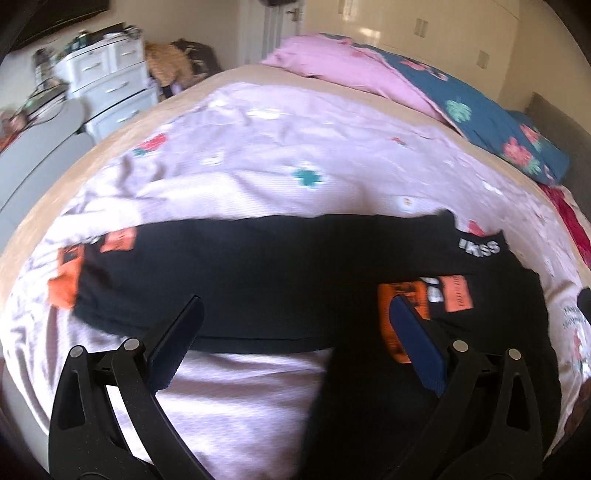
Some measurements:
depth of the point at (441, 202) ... 0.331 m.
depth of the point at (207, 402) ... 0.127 m.
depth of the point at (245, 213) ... 0.251 m.
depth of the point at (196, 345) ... 0.158 m.
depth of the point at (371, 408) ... 0.129 m.
